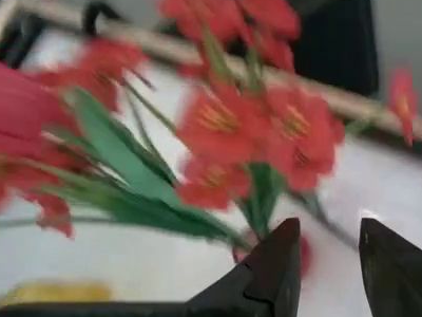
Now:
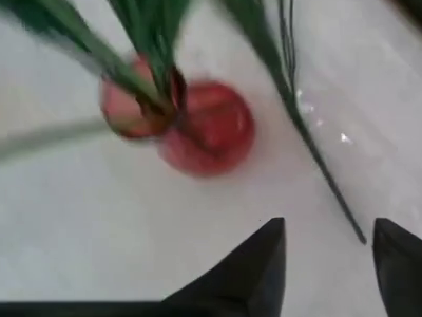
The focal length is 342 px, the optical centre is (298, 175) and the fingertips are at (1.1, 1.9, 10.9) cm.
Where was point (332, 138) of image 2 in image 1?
[355, 225]
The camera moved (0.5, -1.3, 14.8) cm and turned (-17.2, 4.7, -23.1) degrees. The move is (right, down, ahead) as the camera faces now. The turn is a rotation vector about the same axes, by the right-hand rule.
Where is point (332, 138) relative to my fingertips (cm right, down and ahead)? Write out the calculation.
Match in image 1: (355, 225)
Lens distortion: small
Without the rotation = (355, 225) rotated by (17.2, -4.7, 23.1) degrees = (323, 137)
Parallax in x = 323 − 332 = -9 px, too small to triangulate
Depth ≈ 25.4 cm
Right of the camera = (x − centre x) × depth ÷ focal length = (332 − 298) × 25.4 ÷ 342 = 2.5 cm
Down from the camera = (y − centre y) × depth ÷ focal length = (138 − 175) × 25.4 ÷ 342 = -2.7 cm
Offset = (right, down, depth) − fingertips = (2.5, -2.7, 25.4) − (1.1, 1.9, 10.9) = (1.4, -4.6, 14.5) cm
Between the fingers? no
